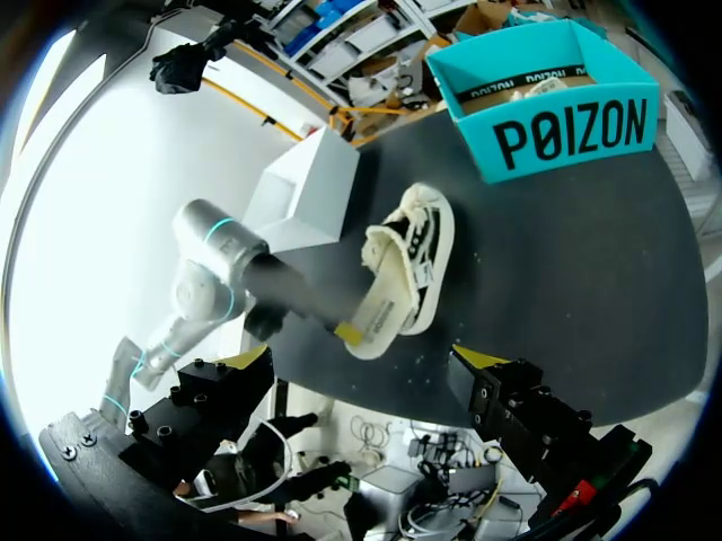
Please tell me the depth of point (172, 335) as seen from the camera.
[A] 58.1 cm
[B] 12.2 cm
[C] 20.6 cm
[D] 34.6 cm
[D] 34.6 cm
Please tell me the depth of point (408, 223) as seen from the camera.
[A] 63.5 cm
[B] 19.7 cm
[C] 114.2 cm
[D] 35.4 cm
[D] 35.4 cm
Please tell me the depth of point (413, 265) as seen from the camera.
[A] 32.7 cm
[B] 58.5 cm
[A] 32.7 cm
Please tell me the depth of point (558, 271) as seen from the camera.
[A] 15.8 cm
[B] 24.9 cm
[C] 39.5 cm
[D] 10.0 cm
[B] 24.9 cm
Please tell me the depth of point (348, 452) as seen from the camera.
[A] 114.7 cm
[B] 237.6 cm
[A] 114.7 cm
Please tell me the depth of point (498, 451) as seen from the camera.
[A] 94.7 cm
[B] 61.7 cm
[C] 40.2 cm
[B] 61.7 cm
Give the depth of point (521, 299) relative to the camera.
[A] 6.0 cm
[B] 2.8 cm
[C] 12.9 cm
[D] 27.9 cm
[D] 27.9 cm
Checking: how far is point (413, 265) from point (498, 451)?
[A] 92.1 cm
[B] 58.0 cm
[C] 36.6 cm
[A] 92.1 cm
